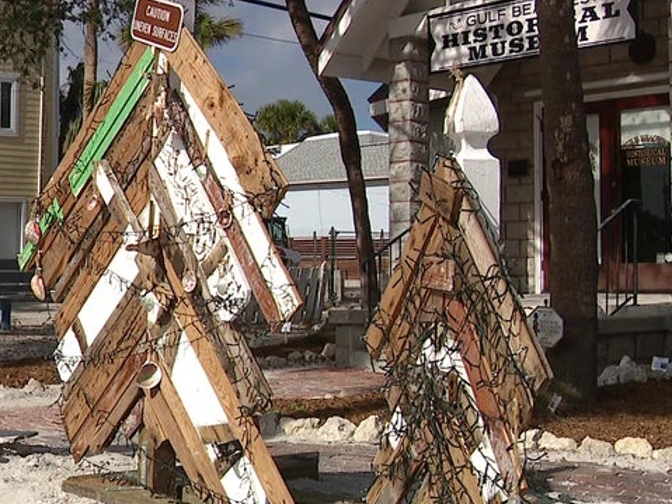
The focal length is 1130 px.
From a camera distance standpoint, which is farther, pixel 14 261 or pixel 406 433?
pixel 14 261

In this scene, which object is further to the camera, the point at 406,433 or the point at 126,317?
the point at 126,317

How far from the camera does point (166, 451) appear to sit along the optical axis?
537 cm

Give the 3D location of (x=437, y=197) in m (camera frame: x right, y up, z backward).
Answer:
(0.33, 0.18, -3.70)

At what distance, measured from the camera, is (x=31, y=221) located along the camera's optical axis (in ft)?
18.9

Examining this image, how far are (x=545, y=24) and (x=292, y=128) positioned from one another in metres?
49.9

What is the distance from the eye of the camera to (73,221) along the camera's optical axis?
5582 millimetres

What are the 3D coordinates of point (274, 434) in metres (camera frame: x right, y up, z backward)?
(-0.48, -1.41, -8.69)

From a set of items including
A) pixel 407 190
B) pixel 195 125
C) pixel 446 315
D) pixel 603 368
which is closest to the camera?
pixel 446 315

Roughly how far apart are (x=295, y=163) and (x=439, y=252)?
4194 centimetres

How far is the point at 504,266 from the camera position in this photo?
3.59 metres

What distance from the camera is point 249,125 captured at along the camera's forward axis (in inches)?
188

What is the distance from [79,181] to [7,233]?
2273 cm

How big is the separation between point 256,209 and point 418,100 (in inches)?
319

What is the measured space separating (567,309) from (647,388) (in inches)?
62.0

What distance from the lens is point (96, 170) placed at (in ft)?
17.9

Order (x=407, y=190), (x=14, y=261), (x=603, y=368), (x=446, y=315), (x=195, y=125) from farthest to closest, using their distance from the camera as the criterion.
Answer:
(x=14, y=261) > (x=407, y=190) > (x=603, y=368) > (x=195, y=125) > (x=446, y=315)

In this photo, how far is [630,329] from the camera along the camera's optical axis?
10.5 metres

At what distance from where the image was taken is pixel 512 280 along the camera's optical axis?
363 centimetres

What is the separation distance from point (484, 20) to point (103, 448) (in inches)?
296

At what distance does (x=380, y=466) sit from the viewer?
12.8 feet

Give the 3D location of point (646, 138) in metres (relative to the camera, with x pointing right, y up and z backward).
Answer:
(3.70, 1.35, -13.72)

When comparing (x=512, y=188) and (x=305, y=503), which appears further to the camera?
(x=512, y=188)
